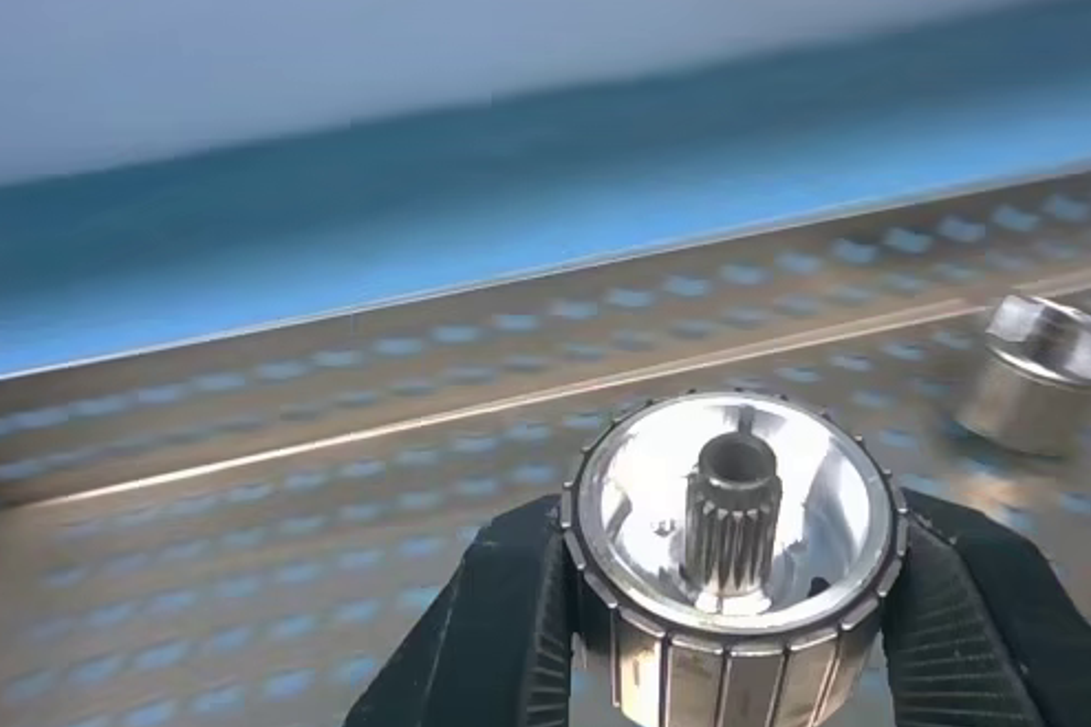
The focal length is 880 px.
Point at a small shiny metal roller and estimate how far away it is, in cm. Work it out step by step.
Pixel: (737, 529)
Edge pixels: (578, 570), (898, 570)
Span in pixels = 898 - 578 = 320 px
Real span: about 3.2 cm
Depth = focal length * real span / span in pixels = 880 * 3.2 / 320 = 8.8 cm
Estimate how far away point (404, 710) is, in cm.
6.6
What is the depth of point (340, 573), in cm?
22.1
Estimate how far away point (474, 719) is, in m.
0.06
